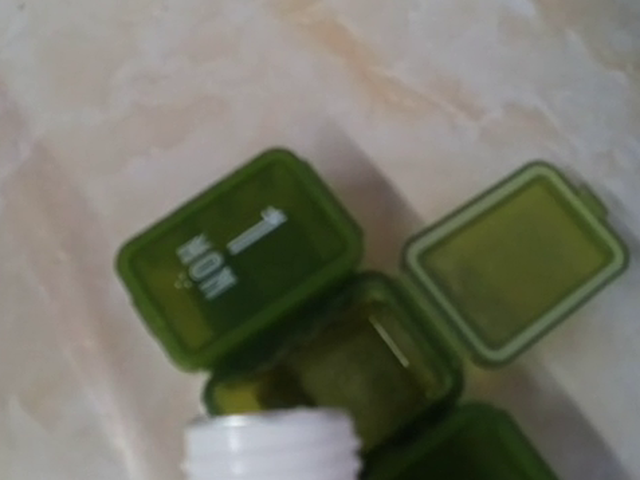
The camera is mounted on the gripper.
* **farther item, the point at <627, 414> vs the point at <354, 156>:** point at <354, 156>
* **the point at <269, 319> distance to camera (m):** 0.117
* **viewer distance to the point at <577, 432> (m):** 0.129
